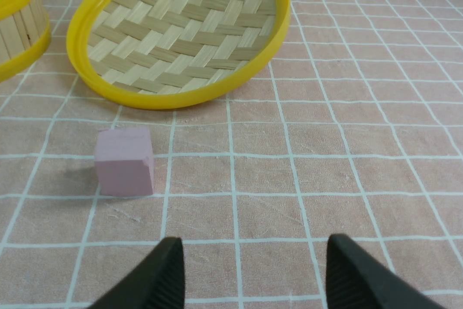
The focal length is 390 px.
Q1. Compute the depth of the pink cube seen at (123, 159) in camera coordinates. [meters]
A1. It's about 0.253 meters away.

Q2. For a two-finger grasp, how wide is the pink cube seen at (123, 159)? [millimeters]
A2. 37 millimeters or so.

